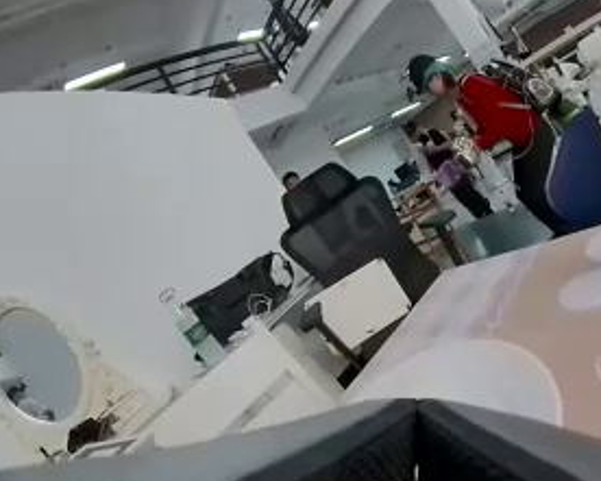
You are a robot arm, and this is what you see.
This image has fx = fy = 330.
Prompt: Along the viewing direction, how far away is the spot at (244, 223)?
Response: approx. 201.0cm

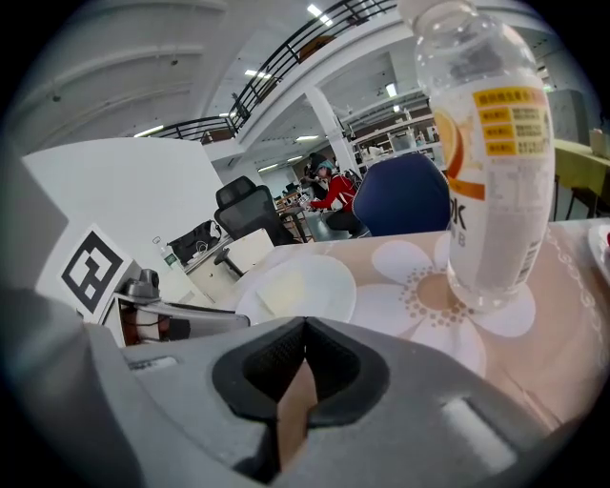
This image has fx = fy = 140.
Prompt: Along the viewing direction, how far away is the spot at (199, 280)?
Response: approx. 97.8cm

